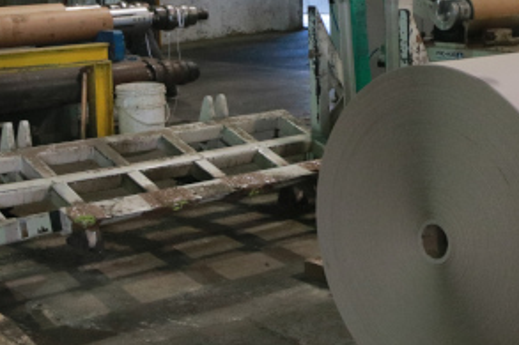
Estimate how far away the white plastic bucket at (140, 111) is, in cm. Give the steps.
Edge pixels: (114, 107), (167, 107)
Actual span ≈ 30.3 cm
Apparent span = 167 - 114 = 53 px
Focal length ≈ 1010 px
Depth = focal length × actual span / apparent span = 1010 × 30.3 / 53 = 577.4 cm
